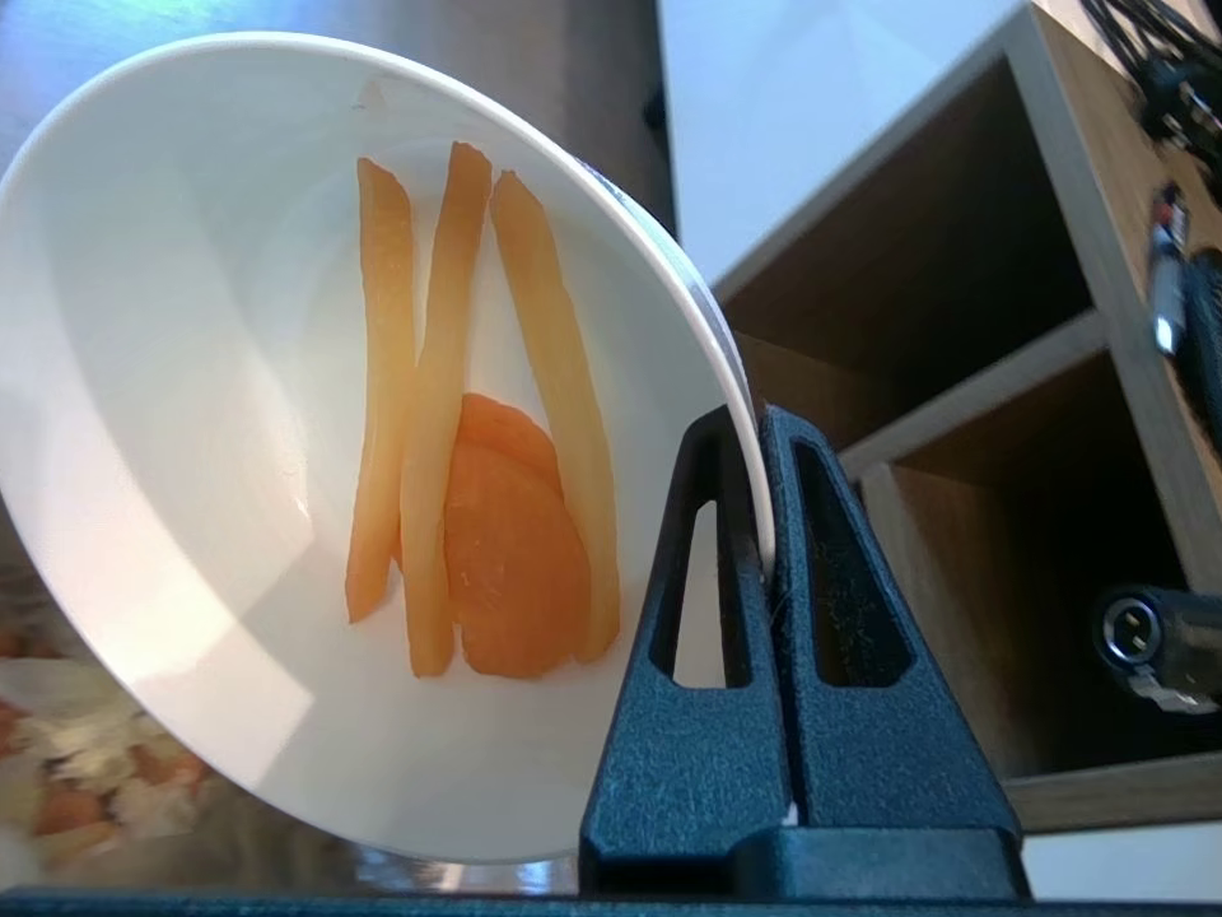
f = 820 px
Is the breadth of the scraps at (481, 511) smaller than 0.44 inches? No
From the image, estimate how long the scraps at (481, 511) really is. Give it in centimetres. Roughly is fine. Approximately 5 centimetres
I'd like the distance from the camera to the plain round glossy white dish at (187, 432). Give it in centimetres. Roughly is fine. Approximately 14 centimetres
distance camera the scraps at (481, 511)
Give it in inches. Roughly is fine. Approximately 6 inches
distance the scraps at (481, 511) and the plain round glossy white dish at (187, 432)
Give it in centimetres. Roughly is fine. Approximately 5 centimetres
